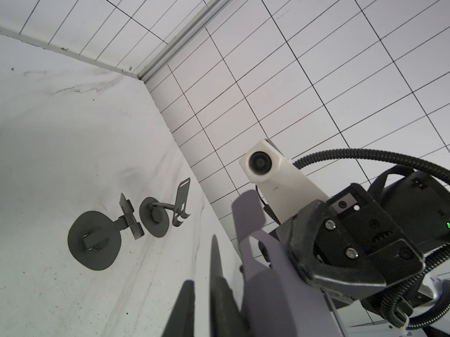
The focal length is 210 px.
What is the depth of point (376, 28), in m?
0.53
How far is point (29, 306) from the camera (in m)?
0.23
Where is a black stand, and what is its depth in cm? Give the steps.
Pixel: (94, 238)
Edges: (71, 252), (135, 220)
Span in the image = √((135 − 71)² + (252 − 220)²) = 72 px
Physical span ≈ 10.2 cm
Distance = focal length × physical span ÷ span in the image = 210 × 10.2 ÷ 72 = 29.8 cm
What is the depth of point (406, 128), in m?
0.53
